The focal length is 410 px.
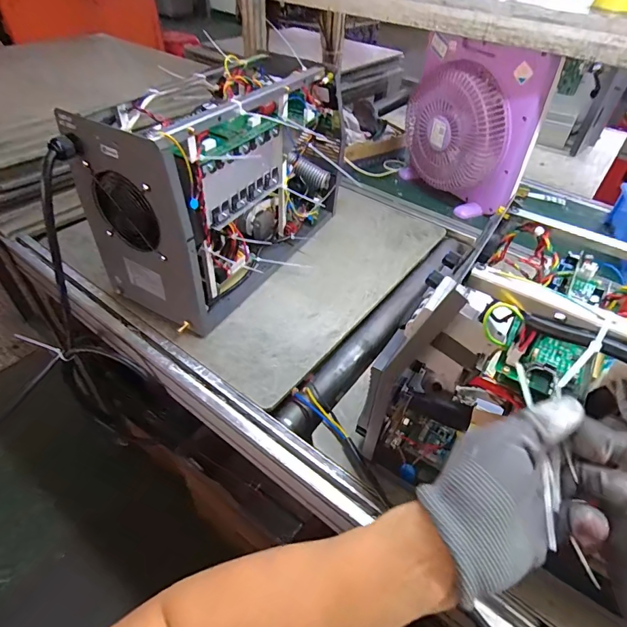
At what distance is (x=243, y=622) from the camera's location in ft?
0.830

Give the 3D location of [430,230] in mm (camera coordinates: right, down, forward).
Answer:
(261, -185, 906)

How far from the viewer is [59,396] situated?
1121mm

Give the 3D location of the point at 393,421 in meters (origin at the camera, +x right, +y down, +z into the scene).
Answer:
(0.090, 0.121, 0.458)

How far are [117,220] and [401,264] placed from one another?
50.5 cm

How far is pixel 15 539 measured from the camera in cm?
112.0

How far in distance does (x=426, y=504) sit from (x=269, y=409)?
0.353 m

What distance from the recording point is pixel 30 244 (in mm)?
785

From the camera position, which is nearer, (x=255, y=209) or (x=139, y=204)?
(x=139, y=204)

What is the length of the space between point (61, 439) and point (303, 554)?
117.2 cm

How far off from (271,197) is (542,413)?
658mm

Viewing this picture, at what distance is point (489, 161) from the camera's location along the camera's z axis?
0.868m

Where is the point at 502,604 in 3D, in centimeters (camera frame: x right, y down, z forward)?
(19.7, 30.3, 42.4)

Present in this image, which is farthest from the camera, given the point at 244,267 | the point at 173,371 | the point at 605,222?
the point at 605,222

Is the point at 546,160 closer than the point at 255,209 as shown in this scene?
No

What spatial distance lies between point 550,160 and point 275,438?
1193mm

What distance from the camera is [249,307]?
70.1 centimetres

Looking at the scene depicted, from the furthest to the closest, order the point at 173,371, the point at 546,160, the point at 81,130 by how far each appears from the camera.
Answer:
the point at 546,160 > the point at 173,371 > the point at 81,130

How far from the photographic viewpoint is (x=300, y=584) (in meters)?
0.252

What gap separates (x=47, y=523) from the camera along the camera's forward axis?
1175mm

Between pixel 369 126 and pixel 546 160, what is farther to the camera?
pixel 546 160

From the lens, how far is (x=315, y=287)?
2.446 feet

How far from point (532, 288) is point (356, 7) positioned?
789mm
